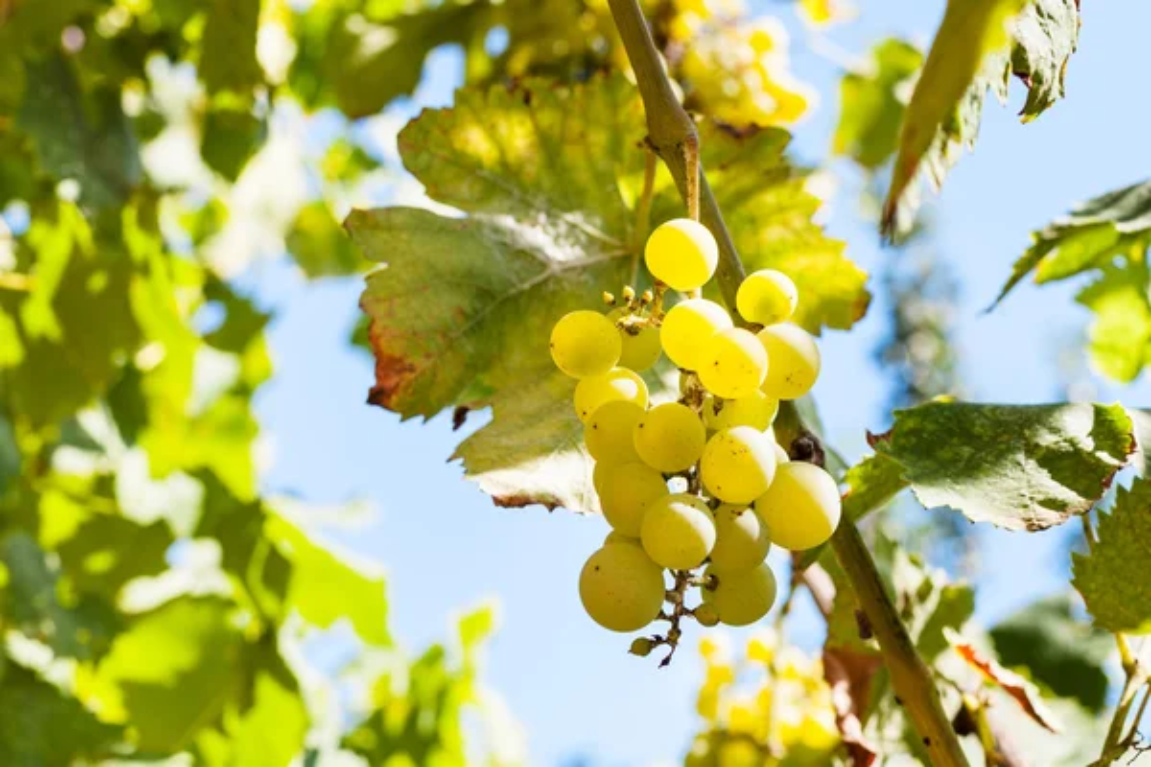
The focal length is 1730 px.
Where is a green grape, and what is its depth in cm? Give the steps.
Location: (622, 587)
Opposite edges: (599, 551), (643, 626)
Size in the image = sqrt((643 - 599)**2 + (626 - 551)**2) = 87 px
Physical size ~ 1.6 cm
Distance from the camera = focal length * physical size / size in the image = 1730 * 1.6 / 87 = 31.8 cm
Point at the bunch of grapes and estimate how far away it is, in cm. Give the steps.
Location: (693, 441)
Opposite edges: (674, 649), (689, 219)
Size in the image = sqrt((689 - 674)**2 + (649 - 219)**2) = 430 px
Physical size ~ 8.4 cm
Distance from the camera = focal length * physical size / size in the image = 1730 * 8.4 / 430 = 33.8 cm
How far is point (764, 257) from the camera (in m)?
0.44
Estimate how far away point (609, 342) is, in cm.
34.9
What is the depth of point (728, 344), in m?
0.33
